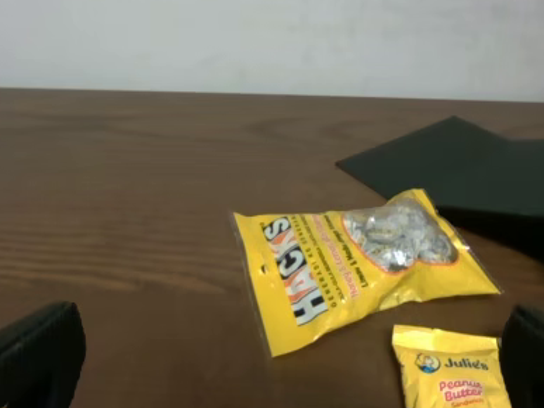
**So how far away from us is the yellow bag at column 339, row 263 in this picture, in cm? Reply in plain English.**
Close to 30.1 cm.

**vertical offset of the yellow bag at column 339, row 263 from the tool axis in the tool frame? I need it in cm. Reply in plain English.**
It's 11.9 cm down in the gripper's frame.

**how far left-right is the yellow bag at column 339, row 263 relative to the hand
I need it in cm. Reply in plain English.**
Best guess: 3.3 cm right.

